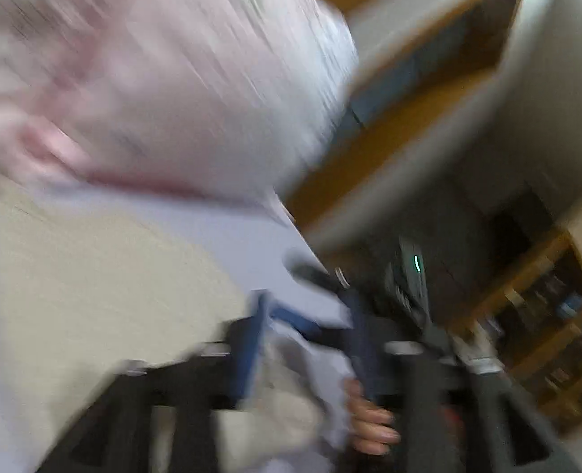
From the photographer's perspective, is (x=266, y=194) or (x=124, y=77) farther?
(x=266, y=194)

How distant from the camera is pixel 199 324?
224 millimetres

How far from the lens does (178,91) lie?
237 millimetres

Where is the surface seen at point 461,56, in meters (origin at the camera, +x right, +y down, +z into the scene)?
(1.010, -1.076, 1.149)

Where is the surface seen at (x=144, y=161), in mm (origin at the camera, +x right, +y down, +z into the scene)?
(-164, -82, 268)

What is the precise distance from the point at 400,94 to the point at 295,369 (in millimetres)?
1618

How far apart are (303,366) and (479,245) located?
8.798 feet

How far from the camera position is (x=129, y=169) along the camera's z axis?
0.265m

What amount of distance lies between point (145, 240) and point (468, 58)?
1.819m

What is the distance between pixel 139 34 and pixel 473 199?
2954 mm

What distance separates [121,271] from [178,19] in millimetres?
246

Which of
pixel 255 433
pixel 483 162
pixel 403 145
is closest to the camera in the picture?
pixel 255 433

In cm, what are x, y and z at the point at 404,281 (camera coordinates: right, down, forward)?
(9.7, 4.0, 21.9)

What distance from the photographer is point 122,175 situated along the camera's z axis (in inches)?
10.38

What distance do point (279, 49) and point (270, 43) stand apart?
17 mm

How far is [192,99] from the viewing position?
0.826 feet

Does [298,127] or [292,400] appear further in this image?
[298,127]

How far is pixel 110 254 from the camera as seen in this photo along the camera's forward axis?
201mm

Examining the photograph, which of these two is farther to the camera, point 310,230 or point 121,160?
point 310,230

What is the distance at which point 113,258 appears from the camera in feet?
0.659

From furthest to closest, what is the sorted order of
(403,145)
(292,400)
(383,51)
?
1. (403,145)
2. (383,51)
3. (292,400)

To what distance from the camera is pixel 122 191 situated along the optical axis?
0.269 m

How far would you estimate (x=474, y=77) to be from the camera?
1.115m
